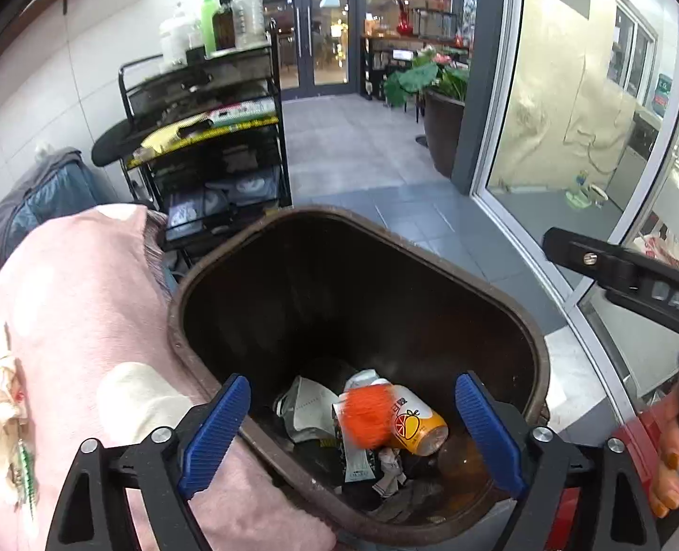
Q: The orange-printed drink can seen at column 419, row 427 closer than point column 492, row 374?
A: nope
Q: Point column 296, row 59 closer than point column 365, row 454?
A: nope
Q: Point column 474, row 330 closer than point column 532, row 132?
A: yep
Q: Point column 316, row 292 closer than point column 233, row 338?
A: nope
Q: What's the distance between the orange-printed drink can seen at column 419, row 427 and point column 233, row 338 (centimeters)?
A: 24.5
